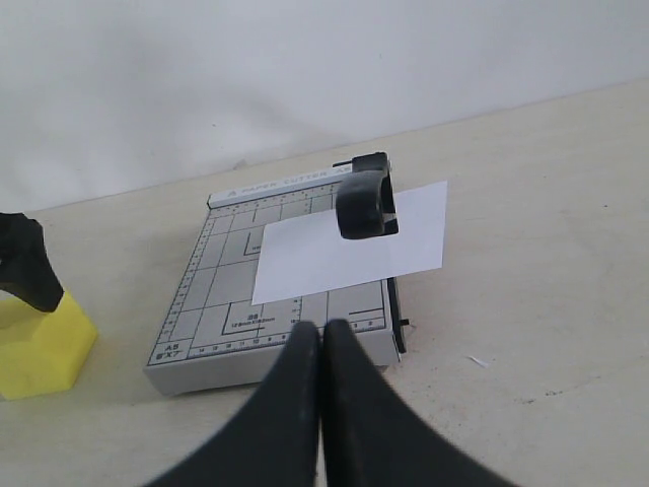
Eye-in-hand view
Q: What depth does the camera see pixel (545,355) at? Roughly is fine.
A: About 324 millimetres.
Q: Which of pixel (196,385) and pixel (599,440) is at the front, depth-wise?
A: Pixel (599,440).
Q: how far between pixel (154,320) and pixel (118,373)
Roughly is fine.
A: About 59 millimetres.
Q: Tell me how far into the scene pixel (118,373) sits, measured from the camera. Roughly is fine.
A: About 418 millimetres.
